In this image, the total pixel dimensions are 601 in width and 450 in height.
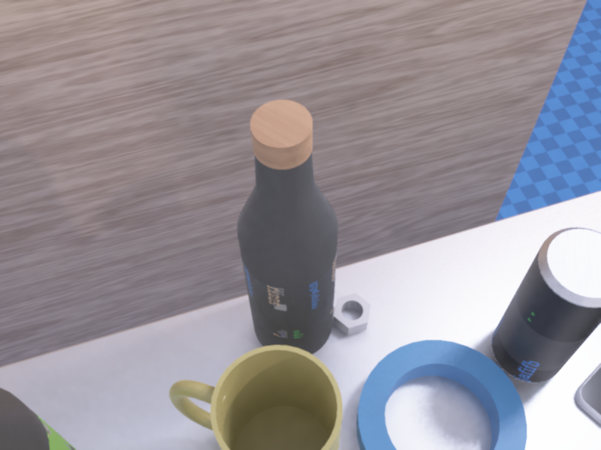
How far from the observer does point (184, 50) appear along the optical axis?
2.018 feet

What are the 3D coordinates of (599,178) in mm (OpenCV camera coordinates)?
(636, -100, 1476)

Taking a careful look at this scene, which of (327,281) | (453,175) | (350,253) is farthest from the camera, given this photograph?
(350,253)

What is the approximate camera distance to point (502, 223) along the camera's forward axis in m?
0.571

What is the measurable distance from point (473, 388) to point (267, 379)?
0.153 metres

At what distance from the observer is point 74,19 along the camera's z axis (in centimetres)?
55.3

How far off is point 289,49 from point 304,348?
0.982 feet

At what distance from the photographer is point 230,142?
0.737 metres

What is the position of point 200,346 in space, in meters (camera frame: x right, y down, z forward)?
(-0.074, 0.091, 0.518)

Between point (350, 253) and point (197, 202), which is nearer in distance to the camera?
point (197, 202)

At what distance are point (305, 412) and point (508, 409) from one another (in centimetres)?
13.8

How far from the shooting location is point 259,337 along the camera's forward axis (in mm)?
509

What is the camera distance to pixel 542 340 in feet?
1.434

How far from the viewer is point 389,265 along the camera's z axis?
0.552m

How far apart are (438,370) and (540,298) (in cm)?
11.1

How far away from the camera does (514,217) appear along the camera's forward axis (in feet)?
1.885
